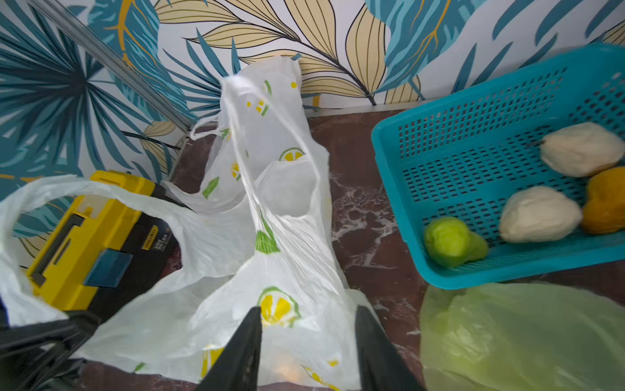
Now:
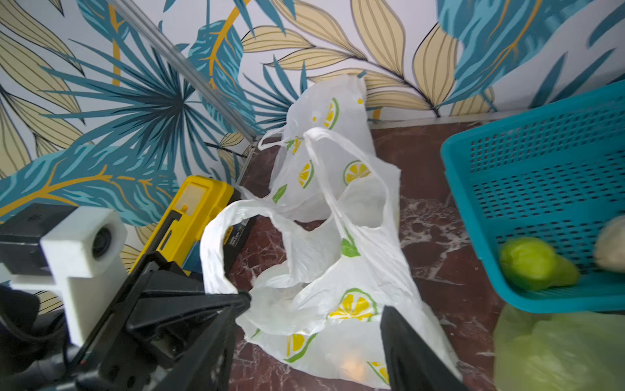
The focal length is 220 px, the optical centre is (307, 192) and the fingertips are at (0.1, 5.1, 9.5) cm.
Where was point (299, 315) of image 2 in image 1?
[205, 328]
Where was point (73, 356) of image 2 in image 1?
out of view
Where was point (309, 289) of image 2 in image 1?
[218, 294]
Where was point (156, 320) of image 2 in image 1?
out of view
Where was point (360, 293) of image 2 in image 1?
[280, 293]
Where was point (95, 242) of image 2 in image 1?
out of view
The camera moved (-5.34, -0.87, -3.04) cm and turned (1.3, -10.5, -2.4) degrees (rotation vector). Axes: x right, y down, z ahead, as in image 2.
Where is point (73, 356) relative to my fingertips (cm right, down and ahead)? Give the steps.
Same point in image 1: out of view, so can't triangulate
Depth ≈ 15.4 cm
Right of the camera ≈ -16.4 cm
Down from the camera ≈ 10.7 cm
Offset = (right, down, depth) - fingertips = (-16.4, 10.7, 15.4) - (0.1, 5.1, 9.5) = (-16.5, 5.6, 5.9) cm
If I closed now, would that point be between the fingertips? no
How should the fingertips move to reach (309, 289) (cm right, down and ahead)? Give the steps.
Same point in image 1: (218, 294)
Lens distortion: small
With the camera's turn undone = (218, 294) rotated by (-1.3, 10.5, 2.4) degrees = (257, 291)
Shift in x = 257 - 309 = -52 px
Pixels from centre = 257 - 307 = -50 px
Depth = (focal length × move right - pixels from centre × move ahead) / shift = (220 × (-5.34) - (-50) × (-3.04)) / (-52) = (-1174.8 - 152) / (-52) = -1326.8 / (-52) = 25.5 cm
Right of the camera ≈ 0.3 cm
Down from the camera ≈ 10.4 cm
Offset = (right, down, depth) - fingertips = (0.3, 10.4, 25.5) - (0.1, 5.1, 9.5) = (0.2, 5.3, 16.0) cm
If I closed now, would that point be between the fingertips? no
